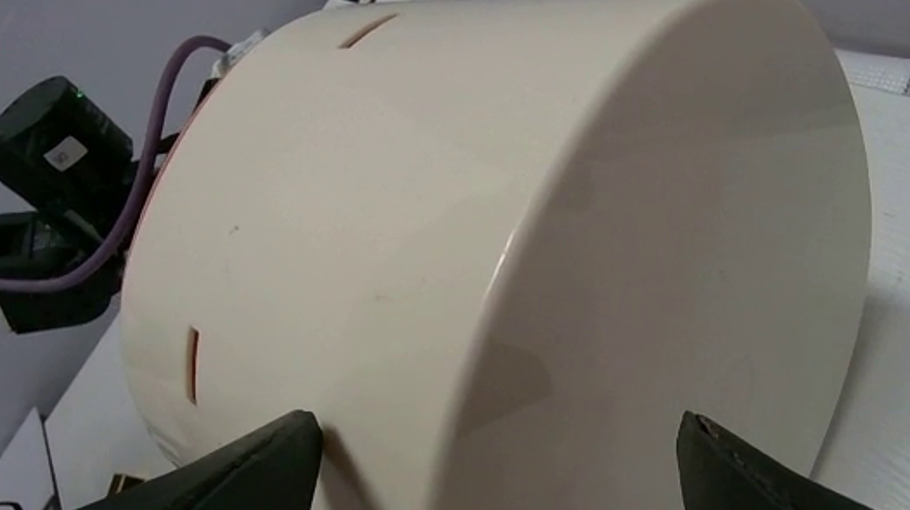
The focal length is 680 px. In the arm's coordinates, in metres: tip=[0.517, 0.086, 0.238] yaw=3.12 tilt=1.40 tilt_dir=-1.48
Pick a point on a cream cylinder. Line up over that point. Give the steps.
Cream cylinder: at (495, 232)
Where the gripper would land: (499, 429)
Gap right in the image ≈ 0.019 m
Gap up in the image ≈ 0.026 m
Image right, in the arm's axes = (cos(yaw), sin(yaw)) = (cos(3.12), sin(3.12)) = (-1.000, 0.022)
Image up, in the arm's axes = (-sin(yaw), cos(yaw)) = (-0.022, -1.000)
Move = gap right × image right + gap up × image up = 0.019 × (-1.000, 0.022) + 0.026 × (-0.022, -1.000) = (-0.020, -0.026) m
Target = tip + move = (0.517, 0.086) + (-0.020, -0.026) = (0.497, 0.060) m
Length of the move = √((-0.020)² + (-0.026)²) = 0.033 m
Lined up already (within 0.02 m)? 0.033 ≥ 0.02, so no
